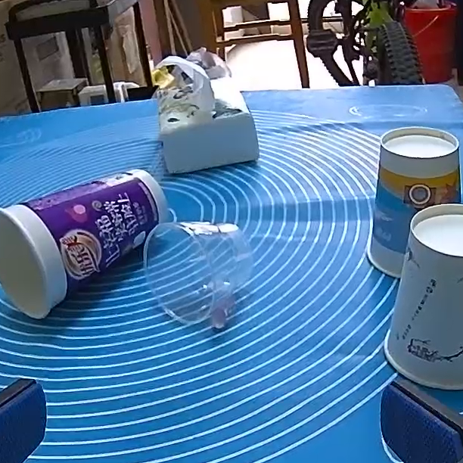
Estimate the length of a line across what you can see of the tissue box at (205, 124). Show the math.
Real size ≈ 8.7 cm
Edges: (159, 133), (251, 117)
Size in the image = √((251 − 159)² + (133 − 117)²) = 93 px
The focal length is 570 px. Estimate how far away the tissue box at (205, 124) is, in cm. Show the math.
Depth = focal length × real size / size in the image = 570 × 8.7 / 93 = 53.3 cm
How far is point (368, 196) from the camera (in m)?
0.46
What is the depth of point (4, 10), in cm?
100.1
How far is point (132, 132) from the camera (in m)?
0.67
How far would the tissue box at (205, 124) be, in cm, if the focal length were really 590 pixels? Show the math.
Depth = focal length × real size / size in the image = 590 × 8.7 / 93 = 55.2 cm
